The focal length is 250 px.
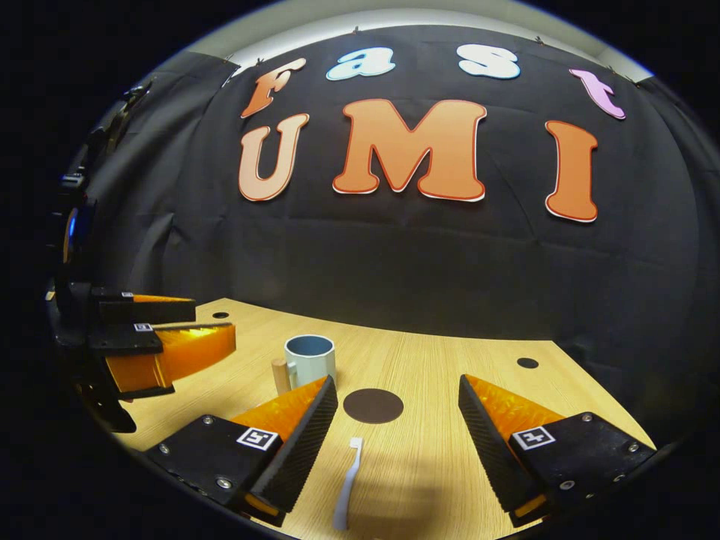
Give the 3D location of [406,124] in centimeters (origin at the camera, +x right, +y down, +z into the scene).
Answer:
(8.8, -37.2, 44.1)

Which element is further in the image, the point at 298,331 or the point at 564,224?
the point at 298,331

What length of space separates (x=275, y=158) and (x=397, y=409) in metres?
0.721

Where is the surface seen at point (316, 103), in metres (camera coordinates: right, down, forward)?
(-0.145, -0.518, 0.508)

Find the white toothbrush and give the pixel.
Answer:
(348, 484)

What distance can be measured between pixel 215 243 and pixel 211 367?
1.822 ft

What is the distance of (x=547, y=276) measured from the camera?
1.353 feet

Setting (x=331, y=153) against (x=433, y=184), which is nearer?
(x=433, y=184)

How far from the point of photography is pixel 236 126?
2.045ft

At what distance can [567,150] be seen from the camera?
0.316 m

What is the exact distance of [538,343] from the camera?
444 mm

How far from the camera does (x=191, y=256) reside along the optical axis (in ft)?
2.682

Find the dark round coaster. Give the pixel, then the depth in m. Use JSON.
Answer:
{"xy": [373, 405], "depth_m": 0.297}

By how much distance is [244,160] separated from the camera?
25.01 inches

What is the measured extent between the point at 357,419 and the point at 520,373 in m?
0.318

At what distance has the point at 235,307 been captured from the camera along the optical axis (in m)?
0.666

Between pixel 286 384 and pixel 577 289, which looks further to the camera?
pixel 577 289

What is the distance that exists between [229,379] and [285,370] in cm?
15.7

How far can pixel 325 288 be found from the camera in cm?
61.5
